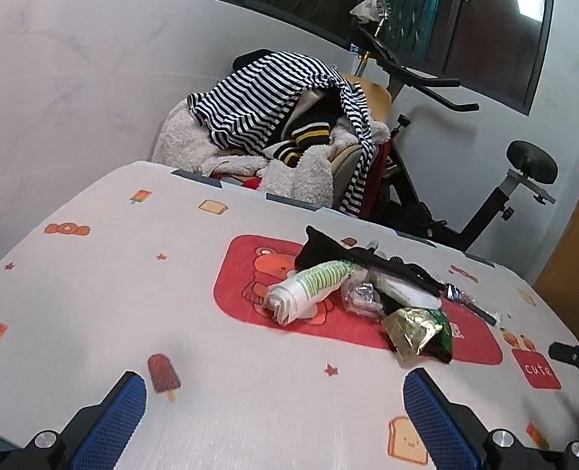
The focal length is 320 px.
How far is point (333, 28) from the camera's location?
1540 millimetres

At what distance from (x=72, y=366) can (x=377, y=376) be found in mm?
259

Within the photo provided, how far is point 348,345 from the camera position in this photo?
29.2 centimetres

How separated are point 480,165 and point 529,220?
31.5 cm

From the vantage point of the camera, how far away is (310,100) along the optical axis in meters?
0.827

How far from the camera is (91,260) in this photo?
29.7 centimetres

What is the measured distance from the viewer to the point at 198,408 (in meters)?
0.193

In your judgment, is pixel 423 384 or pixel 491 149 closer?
pixel 423 384

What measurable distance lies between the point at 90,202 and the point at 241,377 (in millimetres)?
341

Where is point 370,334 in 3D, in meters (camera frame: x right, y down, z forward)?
(0.086, 0.102, 0.316)

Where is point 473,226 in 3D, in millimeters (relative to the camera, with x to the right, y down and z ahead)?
(662, -52, 1023)

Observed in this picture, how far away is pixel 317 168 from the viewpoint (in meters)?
0.732

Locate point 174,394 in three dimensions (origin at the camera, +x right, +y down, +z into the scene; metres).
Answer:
(-0.081, 0.111, 0.197)

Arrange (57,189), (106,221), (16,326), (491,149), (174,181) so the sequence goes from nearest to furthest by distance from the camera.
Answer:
(16,326), (106,221), (174,181), (57,189), (491,149)

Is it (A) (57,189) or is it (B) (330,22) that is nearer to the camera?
(A) (57,189)

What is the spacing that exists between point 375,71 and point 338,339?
1.569 meters

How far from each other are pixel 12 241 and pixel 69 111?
17.34 inches

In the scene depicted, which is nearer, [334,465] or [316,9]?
[334,465]

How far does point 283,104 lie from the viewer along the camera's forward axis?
82.6 cm

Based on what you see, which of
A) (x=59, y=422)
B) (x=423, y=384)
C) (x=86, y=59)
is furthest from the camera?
(x=86, y=59)

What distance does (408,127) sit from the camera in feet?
4.621

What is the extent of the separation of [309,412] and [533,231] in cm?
131.2

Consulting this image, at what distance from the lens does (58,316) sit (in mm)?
218
